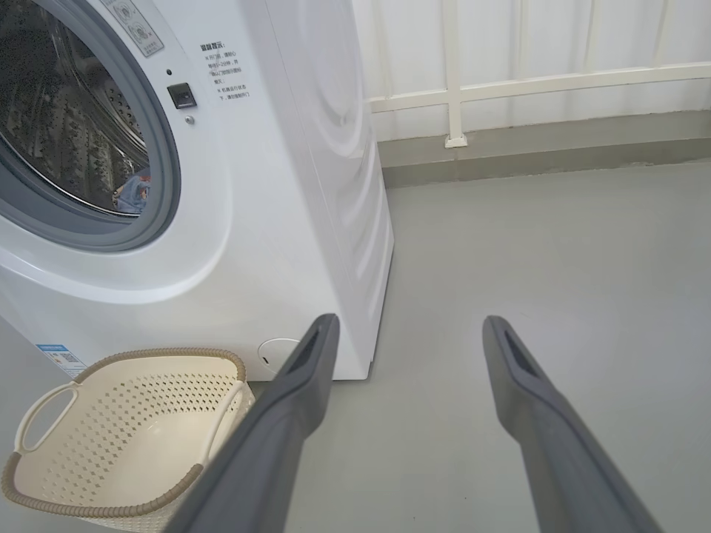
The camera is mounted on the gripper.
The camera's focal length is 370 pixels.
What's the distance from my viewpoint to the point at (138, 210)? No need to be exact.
About 0.58 m
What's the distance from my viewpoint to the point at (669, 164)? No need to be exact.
About 0.86 m
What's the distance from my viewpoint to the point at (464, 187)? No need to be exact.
About 0.99 m
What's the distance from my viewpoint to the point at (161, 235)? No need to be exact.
About 0.49 m
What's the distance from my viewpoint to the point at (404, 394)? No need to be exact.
About 0.55 m
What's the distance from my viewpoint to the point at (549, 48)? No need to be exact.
About 0.93 m
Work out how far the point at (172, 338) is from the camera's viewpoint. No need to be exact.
About 0.58 m
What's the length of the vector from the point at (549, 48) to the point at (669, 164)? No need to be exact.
About 0.45 m
